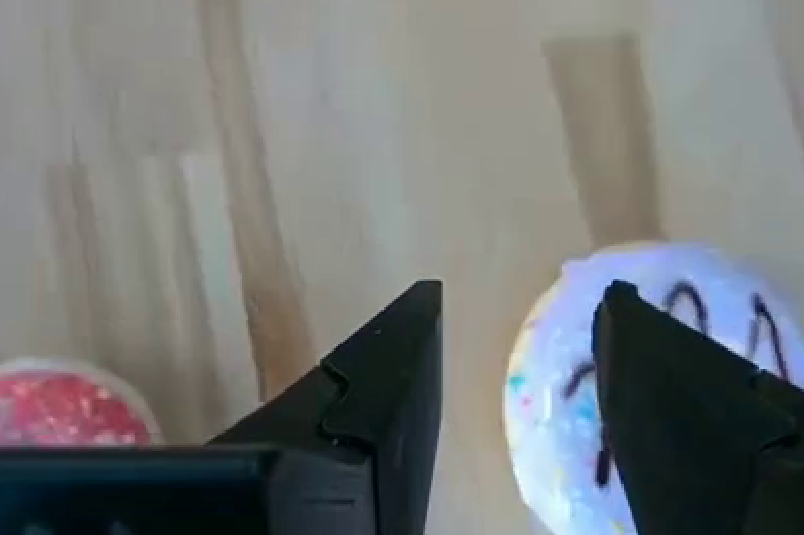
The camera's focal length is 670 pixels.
The fingertips will meet the donut at (42, 400) after a gripper-frame move of 9.8 cm left, 2.9 cm down and 1.7 cm forward.
